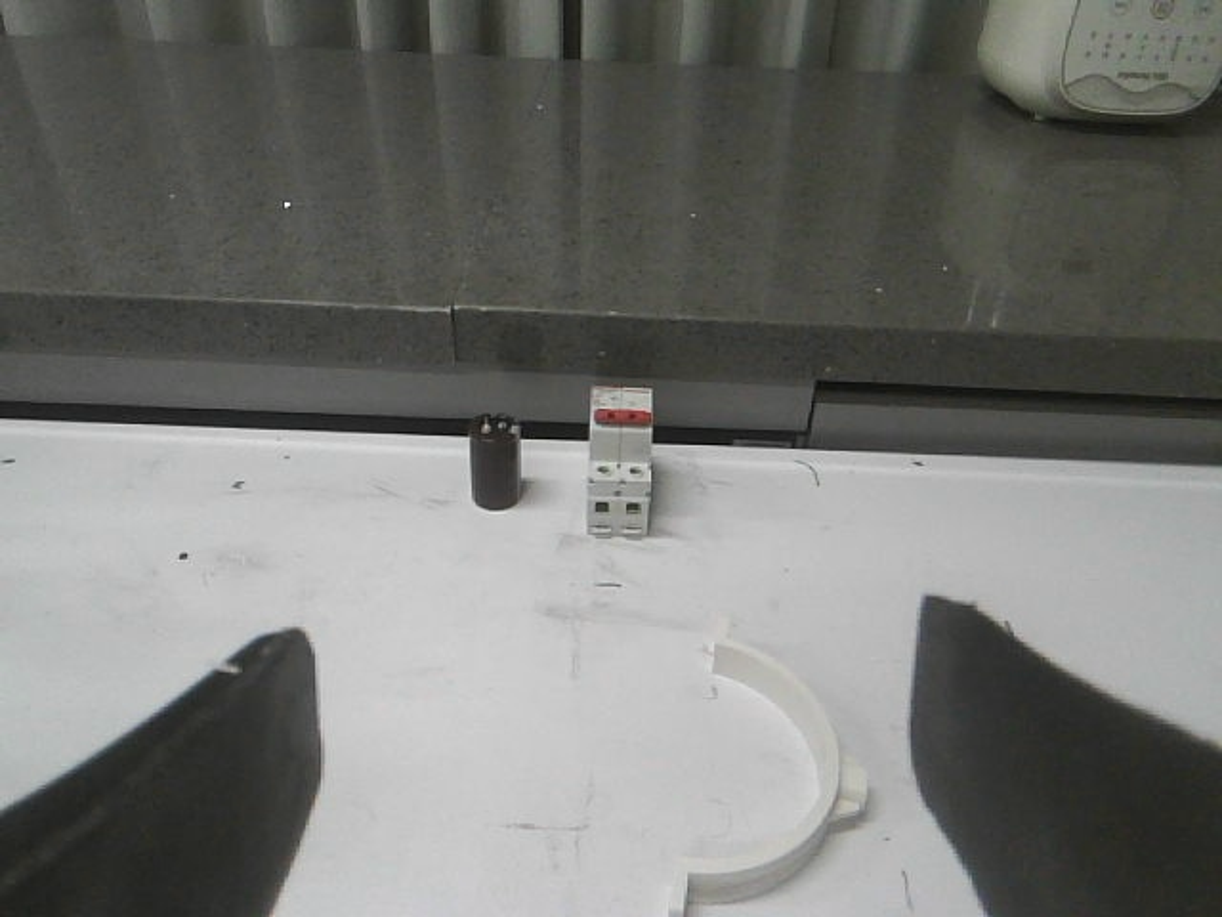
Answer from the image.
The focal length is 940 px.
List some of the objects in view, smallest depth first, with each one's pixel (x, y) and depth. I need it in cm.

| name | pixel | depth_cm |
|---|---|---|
| white curved plastic part | [758, 868] | 35.7 |
| white circuit breaker | [621, 419] | 51.2 |
| black cylinder | [493, 440] | 53.0 |
| white appliance | [1087, 60] | 83.8 |

